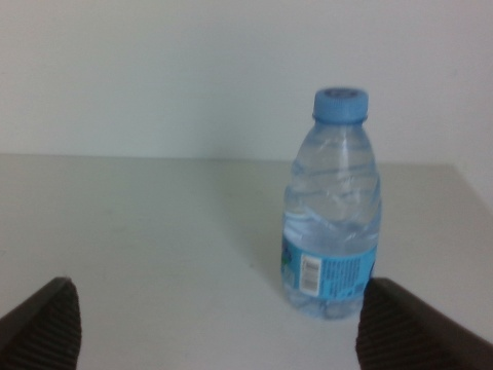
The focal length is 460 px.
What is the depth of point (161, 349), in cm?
31.2
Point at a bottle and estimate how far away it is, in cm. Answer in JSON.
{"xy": [333, 204], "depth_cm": 28.9}
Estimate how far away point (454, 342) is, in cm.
8.4
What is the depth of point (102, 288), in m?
0.37
